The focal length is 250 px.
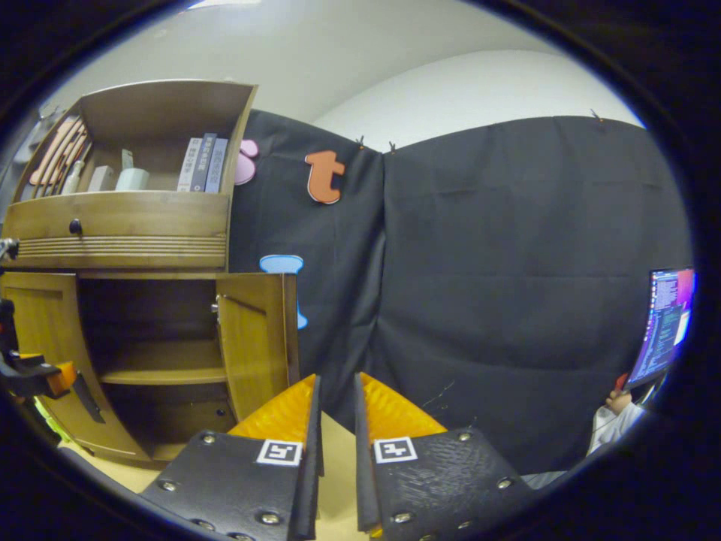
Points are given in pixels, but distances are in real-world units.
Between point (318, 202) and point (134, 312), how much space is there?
0.744 meters

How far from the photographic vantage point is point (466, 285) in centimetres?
70.5

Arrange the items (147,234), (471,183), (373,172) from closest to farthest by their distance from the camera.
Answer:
(147,234) → (471,183) → (373,172)

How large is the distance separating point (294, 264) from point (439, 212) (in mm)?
551

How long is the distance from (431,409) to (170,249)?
86.4 centimetres

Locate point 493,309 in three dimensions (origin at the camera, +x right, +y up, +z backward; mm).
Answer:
(399, -126, -631)

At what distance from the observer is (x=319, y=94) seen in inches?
65.73

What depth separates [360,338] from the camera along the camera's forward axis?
33.88 inches

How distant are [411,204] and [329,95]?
6.051 feet

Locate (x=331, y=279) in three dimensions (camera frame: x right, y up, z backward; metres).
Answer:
(-0.101, -0.037, -0.837)

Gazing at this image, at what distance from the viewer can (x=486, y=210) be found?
27.72 inches

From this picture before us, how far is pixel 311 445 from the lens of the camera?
0.069 meters

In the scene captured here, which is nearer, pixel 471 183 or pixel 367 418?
pixel 367 418

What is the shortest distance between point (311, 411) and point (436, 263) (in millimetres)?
755

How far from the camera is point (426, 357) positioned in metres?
0.723

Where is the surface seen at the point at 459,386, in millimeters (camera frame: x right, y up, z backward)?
(320, -405, -631)

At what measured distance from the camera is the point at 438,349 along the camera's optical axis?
2.330 feet

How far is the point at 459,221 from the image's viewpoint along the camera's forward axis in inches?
29.91

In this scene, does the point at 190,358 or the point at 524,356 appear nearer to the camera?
the point at 190,358

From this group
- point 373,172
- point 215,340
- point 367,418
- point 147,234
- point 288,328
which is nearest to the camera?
point 367,418

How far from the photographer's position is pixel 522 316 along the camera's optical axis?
1.878ft

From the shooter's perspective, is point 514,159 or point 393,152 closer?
point 514,159

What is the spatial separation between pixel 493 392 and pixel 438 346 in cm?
25.5
